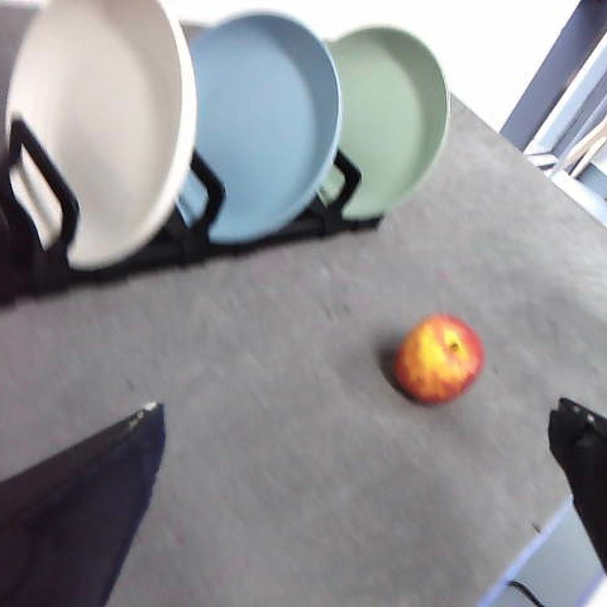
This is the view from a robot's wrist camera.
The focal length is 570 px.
whats the distance gripper tips -> the white plate at (x=104, y=122)
I need it in inches. No need to be exact.
16 inches
Whether the rack at (x=23, y=252) is to the gripper's right. Answer yes or no.
No
If I'm looking through this camera, how far away is the rack at (x=23, y=252) in inches? No need to be exact.
16 inches
